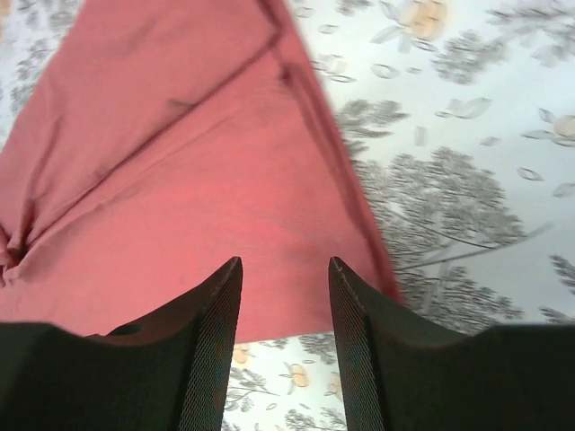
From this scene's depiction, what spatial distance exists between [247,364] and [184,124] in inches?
6.31

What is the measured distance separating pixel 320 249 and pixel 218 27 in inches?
5.12

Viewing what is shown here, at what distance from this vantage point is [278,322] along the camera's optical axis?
210 millimetres

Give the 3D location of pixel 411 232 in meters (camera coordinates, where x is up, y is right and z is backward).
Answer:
(-0.006, 0.054, -0.155)

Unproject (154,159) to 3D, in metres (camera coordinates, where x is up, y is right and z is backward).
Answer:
(0.041, -0.092, -0.241)

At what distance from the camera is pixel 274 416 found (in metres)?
0.230

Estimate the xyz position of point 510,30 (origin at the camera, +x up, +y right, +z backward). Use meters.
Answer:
(0.066, 0.077, -0.121)

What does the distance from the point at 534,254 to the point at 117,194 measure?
272 millimetres

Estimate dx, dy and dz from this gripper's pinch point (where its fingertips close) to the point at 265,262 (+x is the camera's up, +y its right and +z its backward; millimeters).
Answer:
(-6, -12, -57)

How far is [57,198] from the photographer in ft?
1.089

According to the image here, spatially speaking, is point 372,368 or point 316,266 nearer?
point 372,368

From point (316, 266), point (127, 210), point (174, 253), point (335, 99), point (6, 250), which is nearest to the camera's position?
point (335, 99)

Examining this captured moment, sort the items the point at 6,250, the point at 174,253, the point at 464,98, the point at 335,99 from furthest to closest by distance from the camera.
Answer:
the point at 6,250 → the point at 174,253 → the point at 335,99 → the point at 464,98

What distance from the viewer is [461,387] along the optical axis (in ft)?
0.138

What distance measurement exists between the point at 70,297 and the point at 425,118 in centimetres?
37.6

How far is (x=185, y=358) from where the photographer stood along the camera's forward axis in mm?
69

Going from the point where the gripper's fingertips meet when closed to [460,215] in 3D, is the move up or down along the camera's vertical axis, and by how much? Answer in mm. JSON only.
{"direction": "up", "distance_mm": 21}

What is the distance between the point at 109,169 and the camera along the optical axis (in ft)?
0.904

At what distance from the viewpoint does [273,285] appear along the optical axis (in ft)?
0.677

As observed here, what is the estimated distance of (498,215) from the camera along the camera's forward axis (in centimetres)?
13.5

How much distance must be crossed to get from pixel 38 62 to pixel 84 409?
1.195ft

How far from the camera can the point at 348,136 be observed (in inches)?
6.38

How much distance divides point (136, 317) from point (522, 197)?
0.951 ft

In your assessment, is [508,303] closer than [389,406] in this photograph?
No

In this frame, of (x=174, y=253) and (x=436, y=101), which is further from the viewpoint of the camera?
(x=174, y=253)

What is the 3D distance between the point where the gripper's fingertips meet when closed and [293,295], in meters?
0.056

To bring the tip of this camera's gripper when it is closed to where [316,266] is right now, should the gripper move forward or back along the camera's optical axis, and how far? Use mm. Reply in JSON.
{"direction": "forward", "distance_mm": 38}
